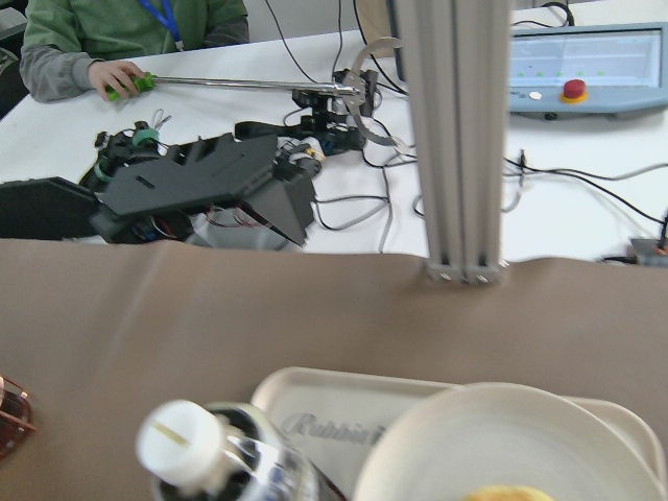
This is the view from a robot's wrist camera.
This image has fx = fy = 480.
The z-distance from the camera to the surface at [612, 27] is 78.2 cm.
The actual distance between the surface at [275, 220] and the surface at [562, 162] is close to 39.9 cm.
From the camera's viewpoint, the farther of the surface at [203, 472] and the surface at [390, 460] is the surface at [390, 460].
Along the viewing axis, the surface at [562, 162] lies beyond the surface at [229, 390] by 21.6 cm.
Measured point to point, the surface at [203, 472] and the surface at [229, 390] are 22.3 cm apart.
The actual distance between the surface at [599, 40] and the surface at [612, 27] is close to 4.1 cm.
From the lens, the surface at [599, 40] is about 76.8 cm away.
